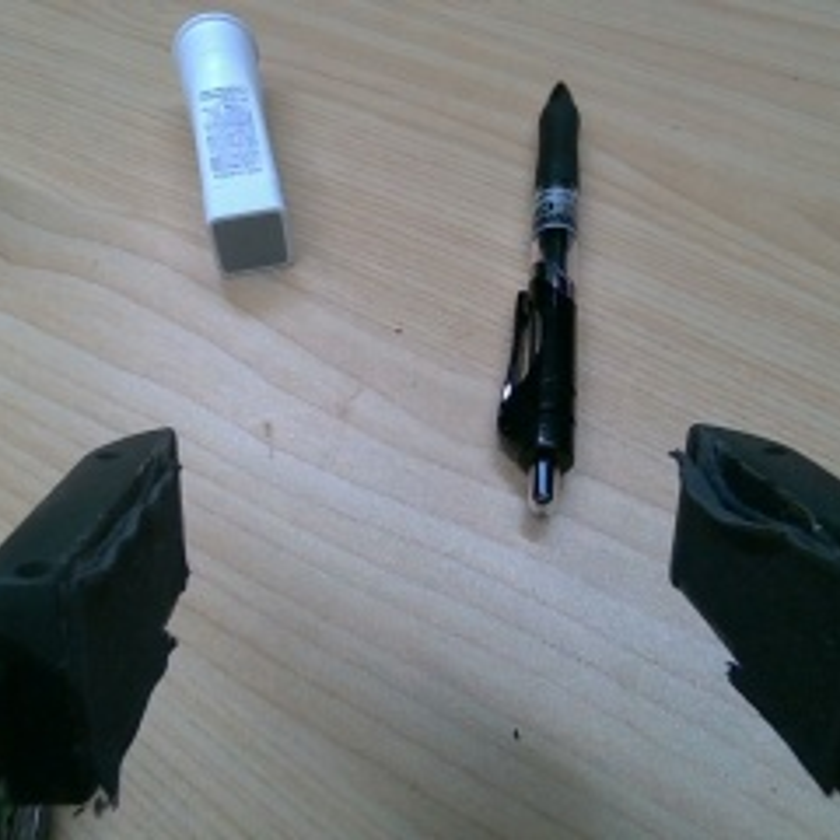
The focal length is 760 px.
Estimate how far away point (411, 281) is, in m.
0.195
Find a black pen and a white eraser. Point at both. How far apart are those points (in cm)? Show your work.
Black pen: at (537, 411), depth ≈ 16.1 cm
White eraser: at (218, 57), depth ≈ 21.8 cm
Difference in the image plane ≈ 12.9 cm
Depth difference = 21.8 - 16.1 = 5.7 cm
Distance = sqrt(difference in the image plane^2 + depth difference^2) = sqrt(12.9^2 + 5.7^2) = 14.1 cm
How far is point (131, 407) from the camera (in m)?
0.175
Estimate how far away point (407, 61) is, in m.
0.257
